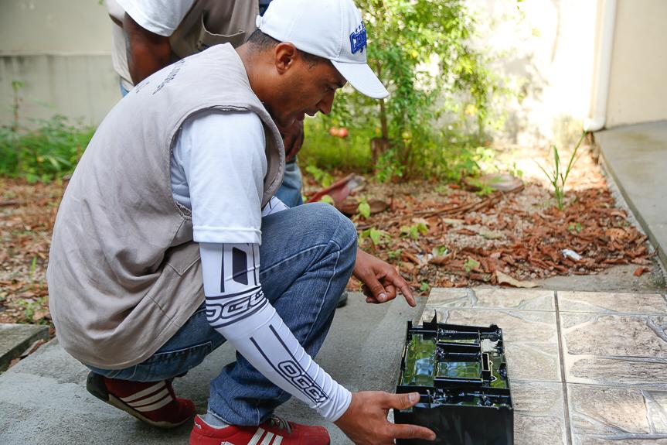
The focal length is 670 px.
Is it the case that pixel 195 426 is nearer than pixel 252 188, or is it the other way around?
pixel 252 188

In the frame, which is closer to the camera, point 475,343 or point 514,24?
point 475,343

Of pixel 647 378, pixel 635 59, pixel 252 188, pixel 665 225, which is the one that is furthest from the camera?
pixel 635 59

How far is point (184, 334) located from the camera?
1886 mm

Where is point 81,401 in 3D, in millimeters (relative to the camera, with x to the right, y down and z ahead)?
(-916, 649, 2447)

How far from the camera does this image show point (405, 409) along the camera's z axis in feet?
5.96

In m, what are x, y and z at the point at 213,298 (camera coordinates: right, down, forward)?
(-0.29, 0.18, 1.62)

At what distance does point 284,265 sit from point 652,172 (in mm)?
3558

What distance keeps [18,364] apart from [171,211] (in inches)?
55.5

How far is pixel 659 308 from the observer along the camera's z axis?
286cm

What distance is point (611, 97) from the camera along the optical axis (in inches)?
229

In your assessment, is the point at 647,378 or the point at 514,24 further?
the point at 514,24

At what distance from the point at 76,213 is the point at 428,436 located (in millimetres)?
1110

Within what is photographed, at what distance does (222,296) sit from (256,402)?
1.41 feet

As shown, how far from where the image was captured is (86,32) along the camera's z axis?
7.14 meters

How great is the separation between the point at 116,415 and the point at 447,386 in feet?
3.96

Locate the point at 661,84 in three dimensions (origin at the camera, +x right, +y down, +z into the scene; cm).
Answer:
(274, -115, 564)

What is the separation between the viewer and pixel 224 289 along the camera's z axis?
1608 mm

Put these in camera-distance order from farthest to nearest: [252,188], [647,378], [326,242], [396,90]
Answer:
[396,90]
[647,378]
[326,242]
[252,188]

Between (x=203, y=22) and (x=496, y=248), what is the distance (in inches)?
81.2

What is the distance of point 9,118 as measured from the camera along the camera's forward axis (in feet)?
24.3

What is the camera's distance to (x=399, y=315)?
3.09 m

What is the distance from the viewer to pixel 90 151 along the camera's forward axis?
6.03 feet
